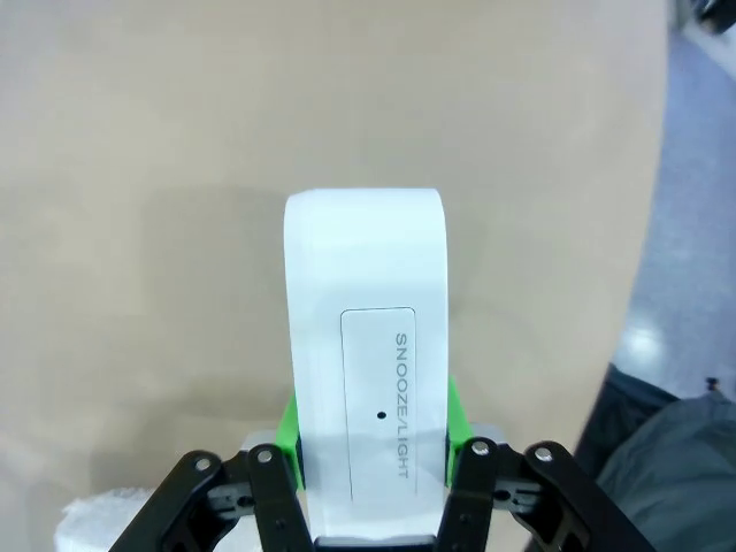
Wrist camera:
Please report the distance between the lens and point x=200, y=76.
23.4 centimeters
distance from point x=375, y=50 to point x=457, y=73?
5.5 centimeters
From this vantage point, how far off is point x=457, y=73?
24.5 centimeters
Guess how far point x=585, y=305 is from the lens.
26.2 centimeters
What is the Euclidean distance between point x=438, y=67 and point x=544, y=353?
20.1 centimeters
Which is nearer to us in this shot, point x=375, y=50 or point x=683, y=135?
point x=375, y=50
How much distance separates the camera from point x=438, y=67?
24.4 centimeters
